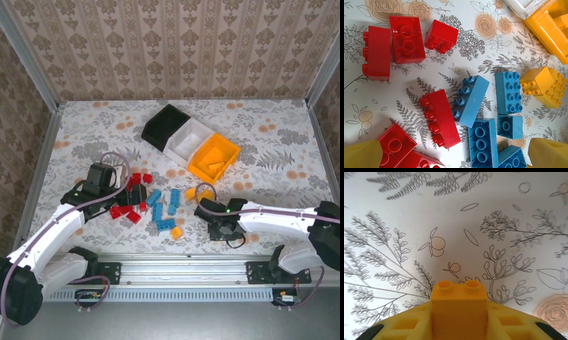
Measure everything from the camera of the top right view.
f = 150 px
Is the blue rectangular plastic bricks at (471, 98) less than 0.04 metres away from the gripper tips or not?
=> no
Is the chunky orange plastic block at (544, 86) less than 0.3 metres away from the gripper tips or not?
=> yes
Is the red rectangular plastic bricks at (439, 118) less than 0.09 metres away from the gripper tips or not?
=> yes
